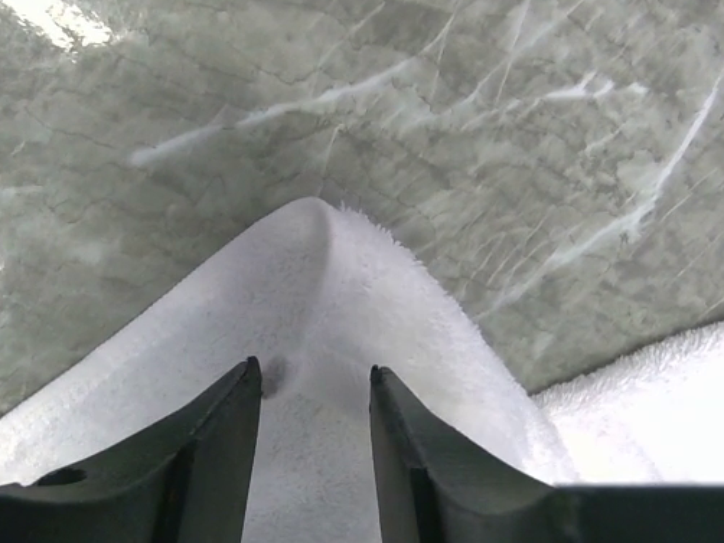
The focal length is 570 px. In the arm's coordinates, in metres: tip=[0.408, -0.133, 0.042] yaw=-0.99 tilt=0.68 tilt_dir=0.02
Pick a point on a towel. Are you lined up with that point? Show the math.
Towel: at (313, 291)
Spot straight below the gripper: (284, 344)
Gap right in the picture ≈ 0.009 m
Gap up in the picture ≈ 0.016 m
Picture right, in the arm's axes = (cos(yaw), sin(yaw)) = (cos(-0.99), sin(-0.99)) = (0.549, -0.836)
Picture up, in the arm's axes = (-sin(yaw), cos(yaw)) = (0.836, 0.549)
Move = gap right × picture right + gap up × picture up = 0.009 × (0.549, -0.836) + 0.016 × (0.836, 0.549) = (0.018, 0.001) m
Goal = tip + move = (0.408, -0.133) + (0.018, 0.001) = (0.426, -0.132) m
Distance to move = √(0.018² + 0.001²) = 0.018 m
Lined up (within 0.02 m)? 0.018 < 0.02, so yes
